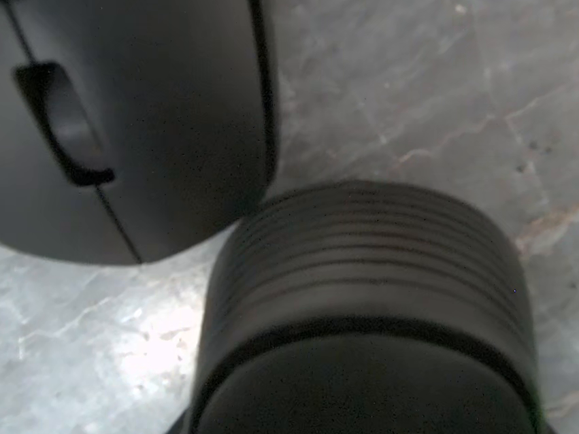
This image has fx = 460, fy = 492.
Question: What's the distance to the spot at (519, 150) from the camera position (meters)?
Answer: 0.080 meters

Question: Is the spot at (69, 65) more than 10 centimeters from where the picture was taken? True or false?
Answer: False

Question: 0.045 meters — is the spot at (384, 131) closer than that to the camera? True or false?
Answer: False

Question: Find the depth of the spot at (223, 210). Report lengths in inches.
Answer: 2.8 inches

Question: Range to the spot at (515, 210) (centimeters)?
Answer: 8.3 centimeters

